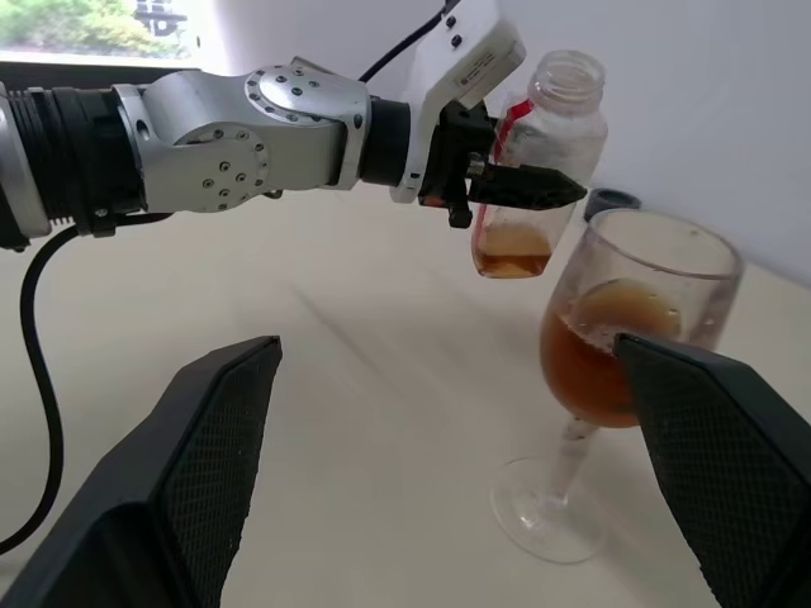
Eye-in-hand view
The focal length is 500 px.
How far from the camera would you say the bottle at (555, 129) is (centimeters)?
26.2 centimeters
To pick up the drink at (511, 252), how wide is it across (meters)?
0.051 meters
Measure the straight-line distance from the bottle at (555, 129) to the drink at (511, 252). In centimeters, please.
9.2 centimeters
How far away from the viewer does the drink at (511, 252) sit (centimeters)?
33.3 centimeters
